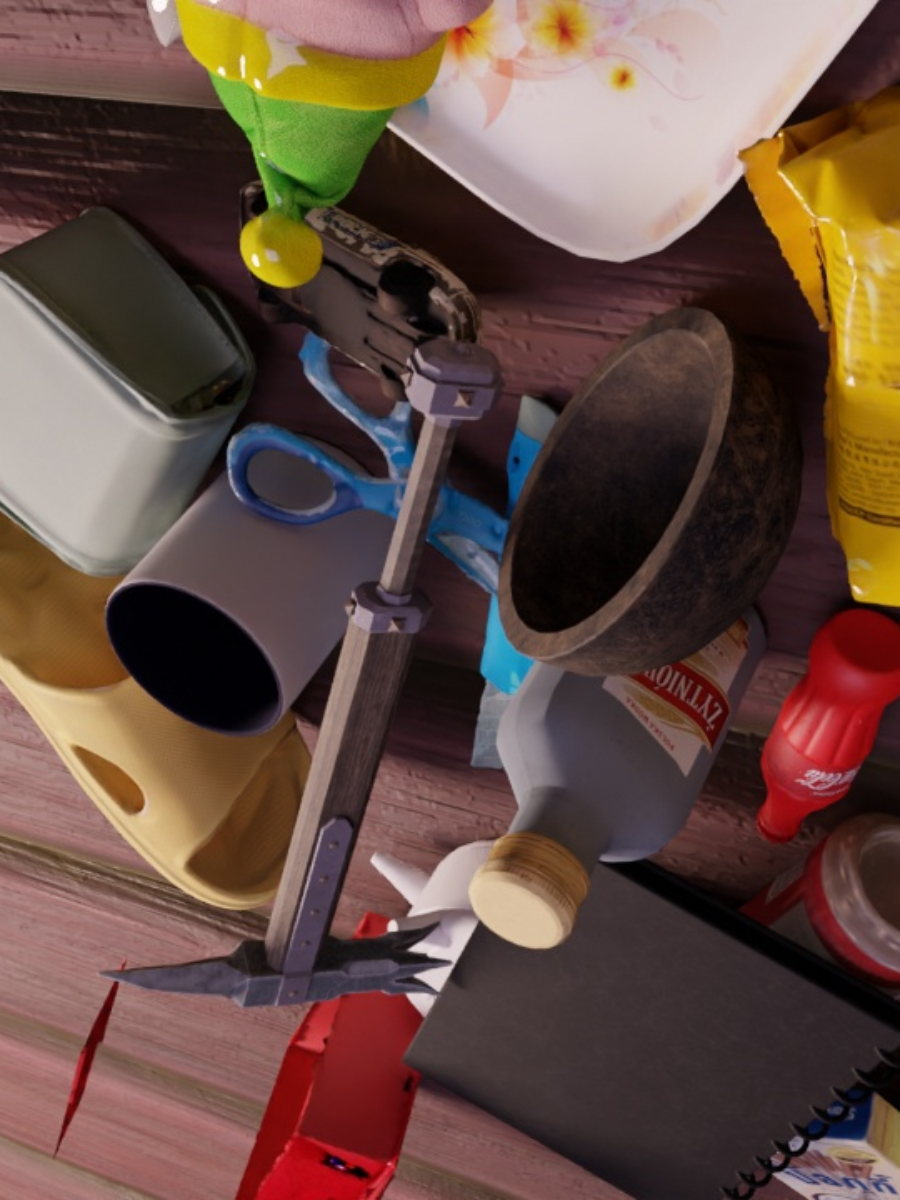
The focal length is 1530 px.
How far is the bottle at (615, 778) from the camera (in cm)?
52.8
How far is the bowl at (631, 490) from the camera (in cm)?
48.9
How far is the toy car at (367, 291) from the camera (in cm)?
52.7
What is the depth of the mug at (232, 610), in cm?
61.9
